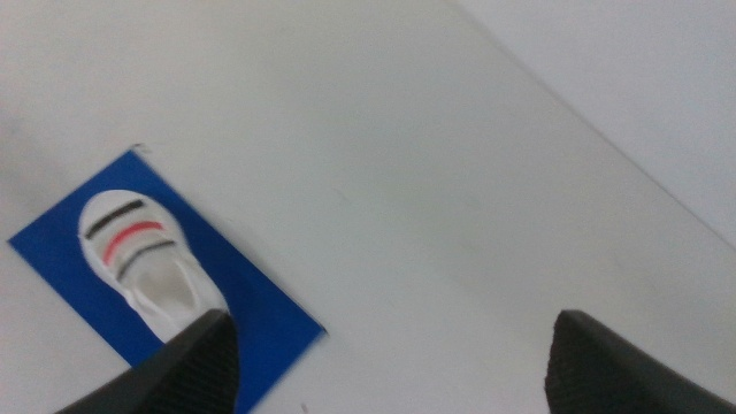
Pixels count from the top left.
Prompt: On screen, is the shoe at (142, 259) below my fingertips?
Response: no

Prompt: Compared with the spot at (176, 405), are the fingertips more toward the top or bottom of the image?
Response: top

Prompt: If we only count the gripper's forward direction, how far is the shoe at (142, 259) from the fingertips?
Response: 19.3 cm

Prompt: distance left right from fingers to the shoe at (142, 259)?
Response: 14.7 cm left

